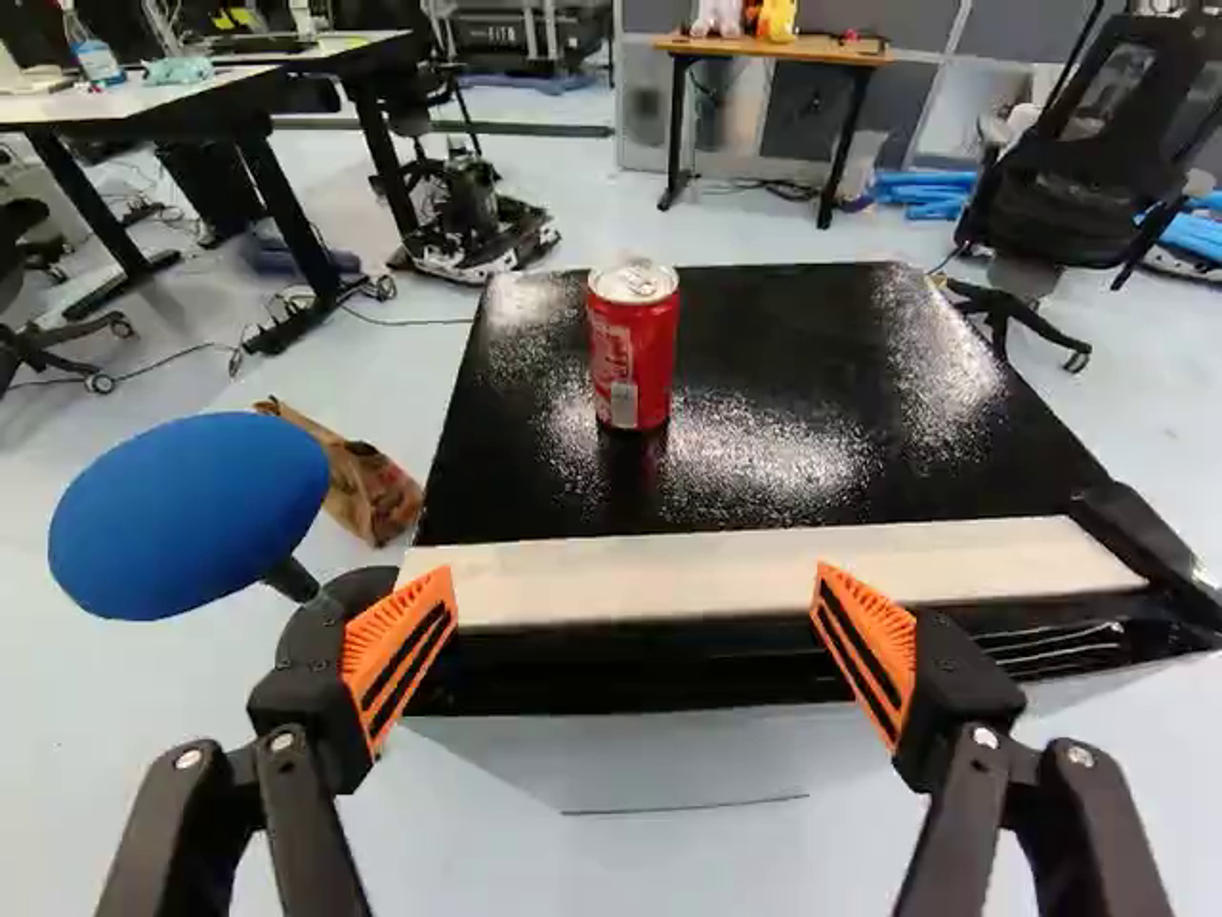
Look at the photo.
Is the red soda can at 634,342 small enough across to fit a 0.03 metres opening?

nope

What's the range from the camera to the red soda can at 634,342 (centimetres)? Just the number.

27.7

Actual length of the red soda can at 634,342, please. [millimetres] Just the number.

110

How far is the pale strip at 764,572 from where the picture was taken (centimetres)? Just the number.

26.0

